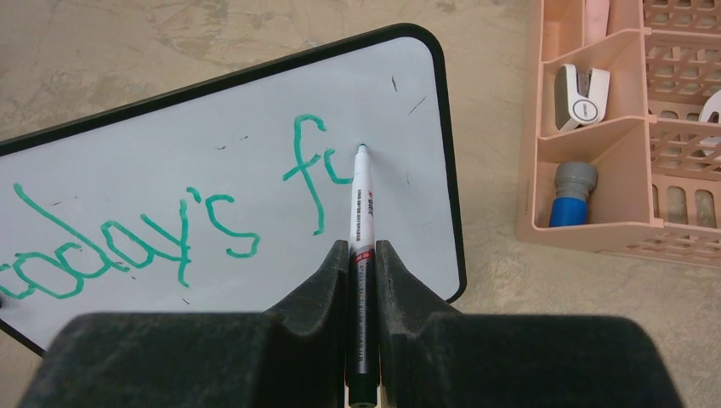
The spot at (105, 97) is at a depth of 16.0 in.
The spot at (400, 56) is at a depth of 6.8 in.
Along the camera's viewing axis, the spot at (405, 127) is 7.6 in out.
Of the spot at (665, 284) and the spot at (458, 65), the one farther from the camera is the spot at (458, 65).
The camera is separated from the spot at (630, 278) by 12.4 in.
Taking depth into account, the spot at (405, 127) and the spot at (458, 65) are 9.4 in apart.
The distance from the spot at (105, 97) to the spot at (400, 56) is 15.3 in.
